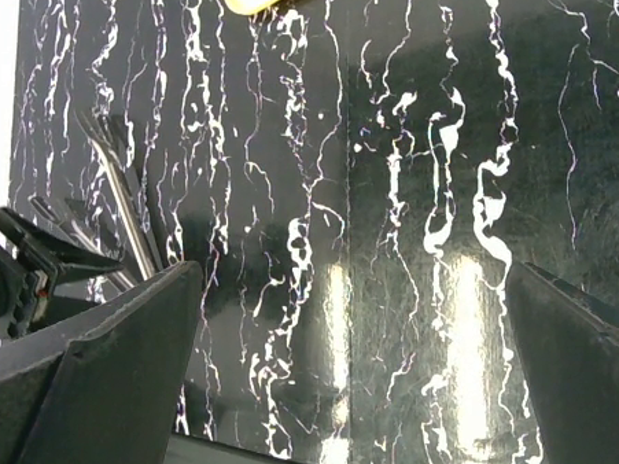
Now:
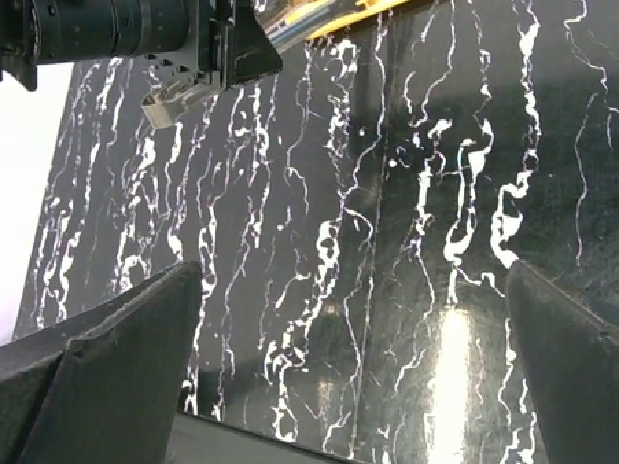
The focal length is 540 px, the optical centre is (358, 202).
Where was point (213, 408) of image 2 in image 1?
[204, 427]
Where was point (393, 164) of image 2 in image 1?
[358, 148]
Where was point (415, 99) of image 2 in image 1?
[374, 72]
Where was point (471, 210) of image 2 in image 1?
[448, 194]
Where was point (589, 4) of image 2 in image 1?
out of view
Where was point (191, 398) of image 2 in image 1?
[181, 418]
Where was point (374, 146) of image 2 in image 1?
[335, 129]
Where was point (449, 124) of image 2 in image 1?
[414, 97]
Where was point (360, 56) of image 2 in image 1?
[309, 28]
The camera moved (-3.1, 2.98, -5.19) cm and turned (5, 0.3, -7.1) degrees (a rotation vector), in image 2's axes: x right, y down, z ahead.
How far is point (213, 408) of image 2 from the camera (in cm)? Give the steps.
In image 1: (204, 427)
Lens distortion: small
With the camera's turn undone = (204, 427) rotated by (-5, -0.3, 7.1) degrees = (164, 463)
Disparity in y = 463 − 408 = 55 px
Pixels from centre = 463 − 202 = 261 px
Depth = (focal length × move down − pixels from centre × move ahead) / disparity = (540 × 2.98 − 261 × (-5.19)) / 55 = (1609.2 − (-1354.59)) / 55 = 2963.79 / 55 = 53.9 cm
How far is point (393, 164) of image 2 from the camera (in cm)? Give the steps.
In image 1: (358, 148)
Lens distortion: small
With the camera's turn undone = (358, 148) rotated by (-5, -0.3, 7.1) degrees = (359, 195)
Disparity in x = 359 − 393 = -34 px
Pixels from centre = 359 − 358 = 1 px
Depth = (focal length × move right − pixels from centre × move ahead) / disparity = (540 × (-3.1) − 1 × (-5.19)) / (-34) = (-1674 − (-5.19)) / (-34) = -1668.81 / (-34) = 49.1 cm
